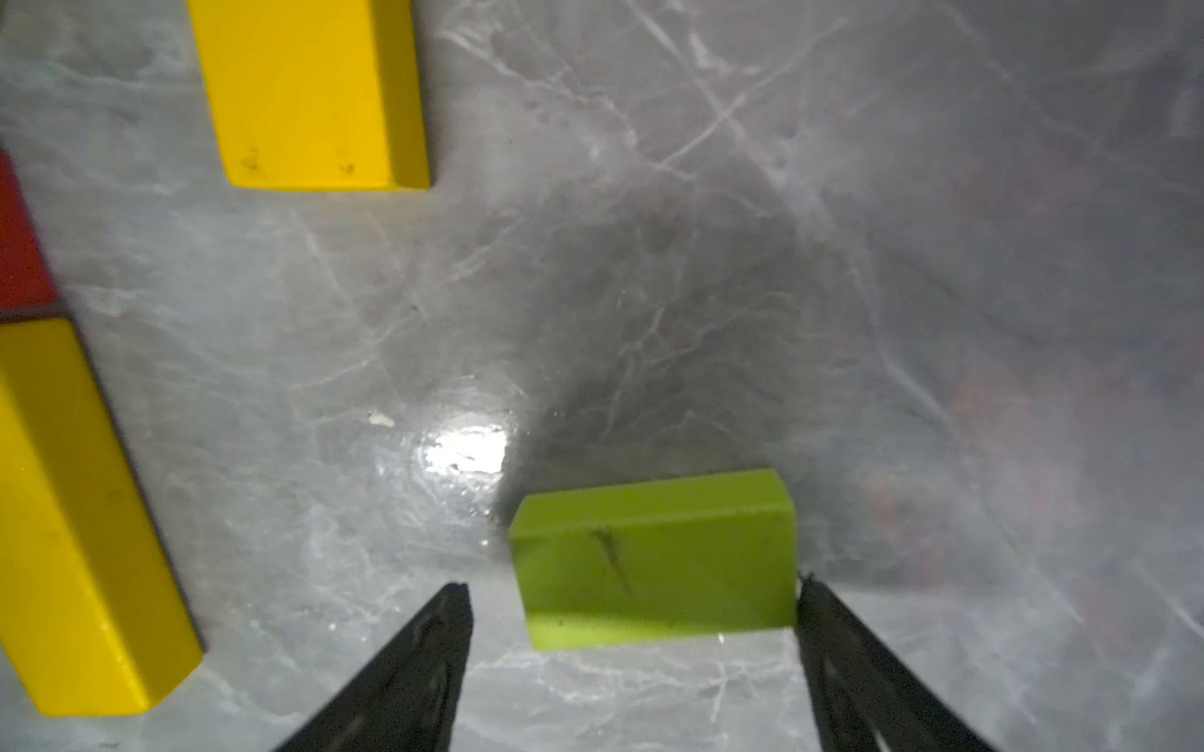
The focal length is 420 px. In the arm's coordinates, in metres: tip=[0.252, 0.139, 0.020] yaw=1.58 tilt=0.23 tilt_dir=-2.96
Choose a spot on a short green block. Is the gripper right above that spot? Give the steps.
Short green block: pixel (662, 559)
Spot straight below the gripper: (621, 607)
Offset right in the image: about 0.008 m
Offset up in the image: about 0.015 m
Image right, in the arm's axes = (cos(yaw), sin(yaw)) = (cos(1.58), sin(1.58)) = (-0.009, 1.000)
Image up, in the arm's axes = (-sin(yaw), cos(yaw)) = (-1.000, -0.009)
Move = offset right * image right + offset up * image up = 0.008 * (-0.009, 1.000) + 0.015 * (-1.000, -0.009) = (-0.015, 0.008) m
New position = tip + move = (0.252, 0.139) + (-0.015, 0.008) = (0.237, 0.147) m
Length of the move = sqrt((-0.015)^2 + 0.008^2) = 0.017 m
Lined up (within 0.02 m)? 0.017 < 0.02, so yes
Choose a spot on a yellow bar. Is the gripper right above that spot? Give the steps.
Yellow bar: pixel (311, 66)
Spot straight below the gripper: (621, 607)
Offset right in the image: about -0.051 m
Offset up in the image: about 0.099 m
Image right, in the arm's axes = (cos(yaw), sin(yaw)) = (cos(1.58), sin(1.58)) = (-0.009, 1.000)
Image up, in the arm's axes = (-sin(yaw), cos(yaw)) = (-1.000, -0.009)
Move = offset right * image right + offset up * image up = -0.051 * (-0.009, 1.000) + 0.099 * (-1.000, -0.009) = (-0.099, -0.052) m
New position = tip + move = (0.252, 0.139) + (-0.099, -0.052) = (0.153, 0.087) m
Length of the move = sqrt((-0.099)^2 + (-0.052)^2) = 0.112 m
Lined up (within 0.02 m)? 0.112 >= 0.02, so no
